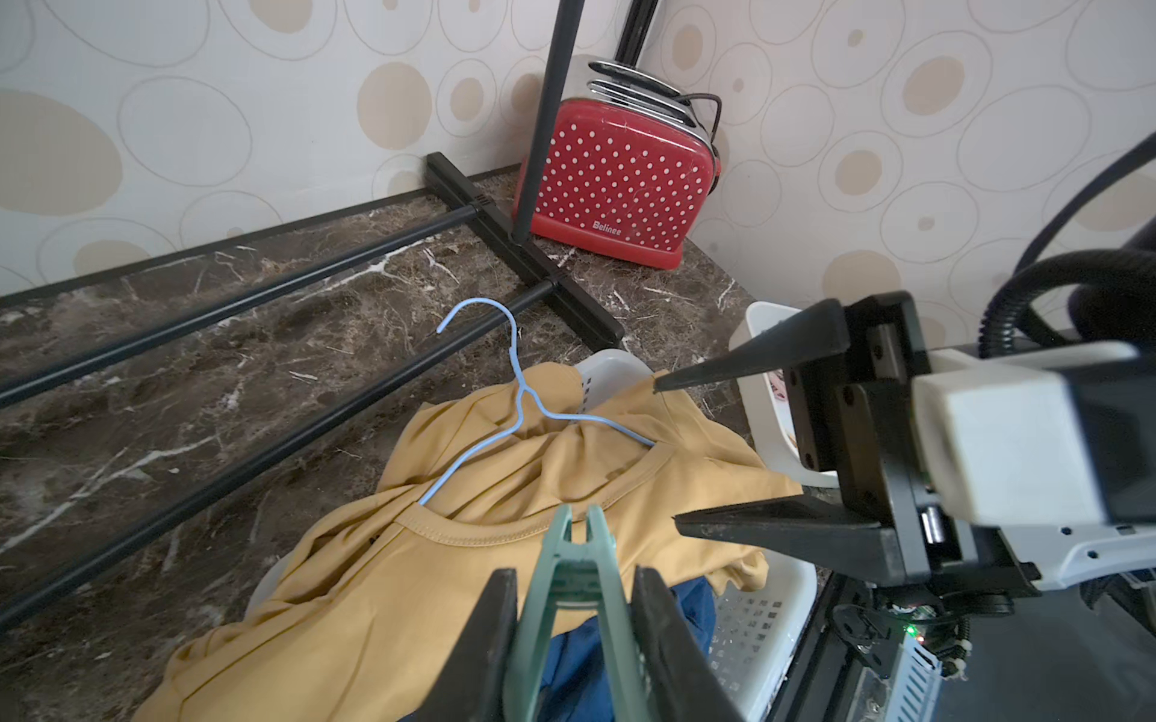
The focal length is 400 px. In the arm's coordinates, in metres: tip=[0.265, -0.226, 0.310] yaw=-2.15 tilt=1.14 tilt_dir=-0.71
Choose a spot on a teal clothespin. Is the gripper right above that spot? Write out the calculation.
Teal clothespin: at (575, 580)
Where the gripper would land: (574, 589)
Offset right in the image ≈ 0.000 m
Offset up in the image ≈ 0.001 m
Image right, in the arm's axes = (cos(yaw), sin(yaw)) = (cos(-2.15), sin(-2.15)) = (-0.547, -0.837)
Image up, in the arm's axes = (-sin(yaw), cos(yaw)) = (0.837, -0.547)
Move = offset right × image right + offset up × image up = 0.000 × (-0.547, -0.837) + 0.001 × (0.837, -0.547) = (0.001, -0.001) m
Goal = tip + move = (0.265, -0.226) + (0.001, -0.001) = (0.266, -0.227) m
Distance to move = √(0.001² + (-0.001)²) = 0.001 m
Lined up (within 0.02 m)? 0.001 < 0.02, so yes
